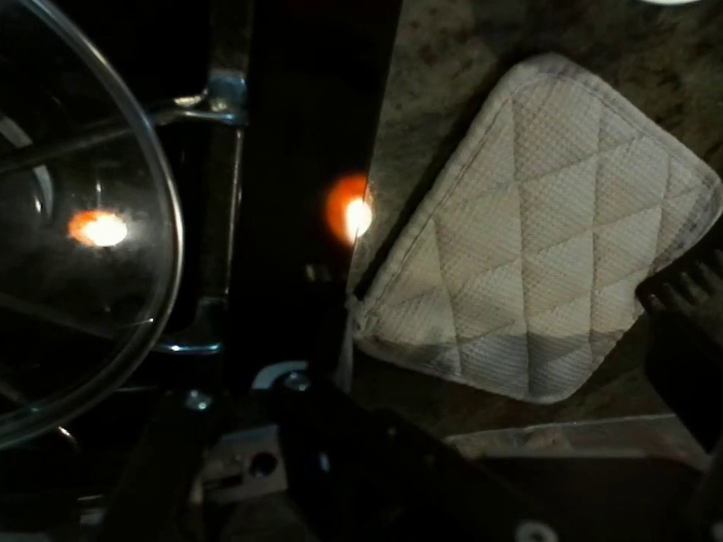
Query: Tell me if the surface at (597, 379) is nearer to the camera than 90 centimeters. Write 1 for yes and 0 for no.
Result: 1
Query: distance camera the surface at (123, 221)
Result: It's about 20.7 centimeters away.
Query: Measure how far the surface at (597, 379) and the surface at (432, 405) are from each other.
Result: Approximately 14.0 centimeters.
